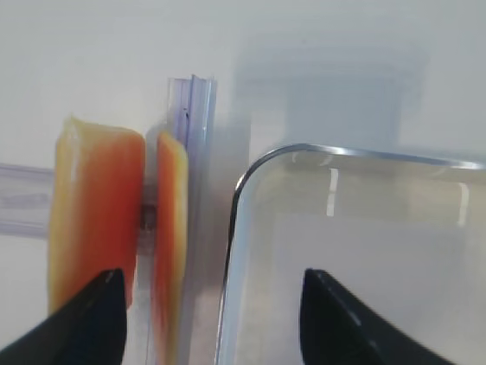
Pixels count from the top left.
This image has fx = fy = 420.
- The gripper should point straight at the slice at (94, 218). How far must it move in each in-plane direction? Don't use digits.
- Left thirty-six millimetres, up fifteen millimetres.
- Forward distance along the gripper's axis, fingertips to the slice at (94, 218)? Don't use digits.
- Fourteen millimetres.
